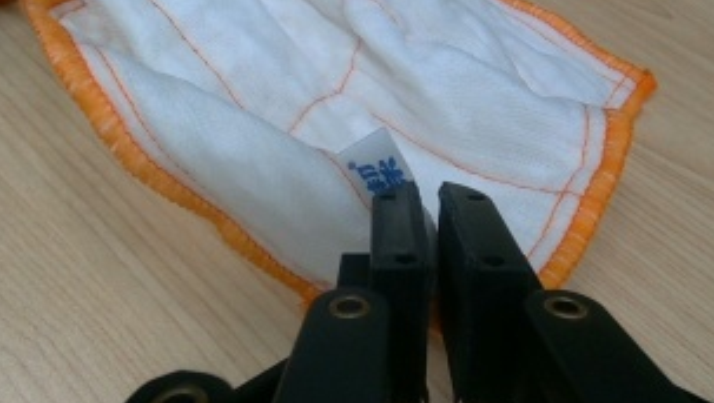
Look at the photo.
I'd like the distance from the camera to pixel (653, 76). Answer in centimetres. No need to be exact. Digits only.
19
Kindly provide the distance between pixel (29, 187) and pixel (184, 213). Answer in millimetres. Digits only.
46
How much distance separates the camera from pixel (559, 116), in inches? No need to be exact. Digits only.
6
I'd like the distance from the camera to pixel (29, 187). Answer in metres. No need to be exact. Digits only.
0.15
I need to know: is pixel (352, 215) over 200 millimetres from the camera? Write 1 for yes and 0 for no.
0
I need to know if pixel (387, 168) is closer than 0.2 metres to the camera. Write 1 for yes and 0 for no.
1
